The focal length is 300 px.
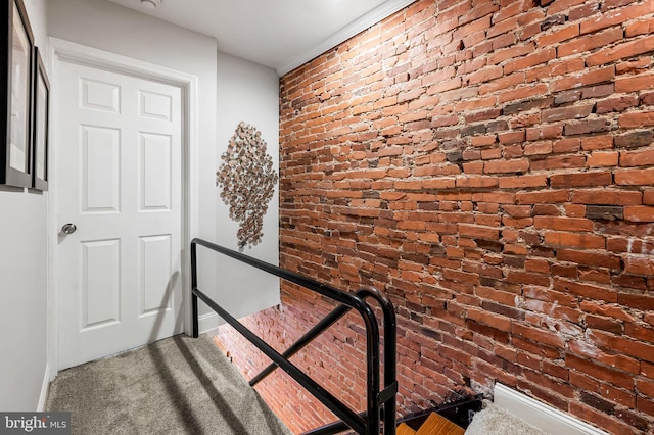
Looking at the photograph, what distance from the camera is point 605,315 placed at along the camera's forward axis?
1368 millimetres

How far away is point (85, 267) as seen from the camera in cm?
207

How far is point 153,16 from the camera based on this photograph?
227 cm

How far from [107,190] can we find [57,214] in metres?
0.32

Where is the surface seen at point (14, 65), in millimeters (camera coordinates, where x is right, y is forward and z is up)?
(-948, 908, 461)

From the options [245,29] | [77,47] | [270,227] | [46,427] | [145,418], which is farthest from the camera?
[270,227]

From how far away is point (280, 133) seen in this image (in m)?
3.28

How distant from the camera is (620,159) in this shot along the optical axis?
1.32 metres

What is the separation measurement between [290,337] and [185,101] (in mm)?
2576

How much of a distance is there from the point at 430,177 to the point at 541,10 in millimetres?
997

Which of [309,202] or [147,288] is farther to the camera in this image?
[309,202]

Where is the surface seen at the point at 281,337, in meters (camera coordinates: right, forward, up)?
(-0.53, 3.47, -1.40)

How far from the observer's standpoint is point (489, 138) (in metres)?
1.71

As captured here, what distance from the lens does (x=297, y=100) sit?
120 inches

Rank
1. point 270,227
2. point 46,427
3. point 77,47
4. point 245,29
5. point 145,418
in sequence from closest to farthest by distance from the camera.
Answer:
point 46,427
point 145,418
point 77,47
point 245,29
point 270,227

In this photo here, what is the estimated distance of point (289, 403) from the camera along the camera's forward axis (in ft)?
11.4

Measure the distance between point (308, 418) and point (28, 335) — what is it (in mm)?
2862

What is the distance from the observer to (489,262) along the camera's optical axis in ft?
5.71

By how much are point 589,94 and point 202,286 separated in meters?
2.83

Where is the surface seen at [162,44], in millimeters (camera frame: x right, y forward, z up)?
(-1274, 2320, 1345)

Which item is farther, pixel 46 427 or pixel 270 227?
pixel 270 227

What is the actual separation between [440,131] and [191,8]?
2.00 metres

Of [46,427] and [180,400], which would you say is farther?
[180,400]
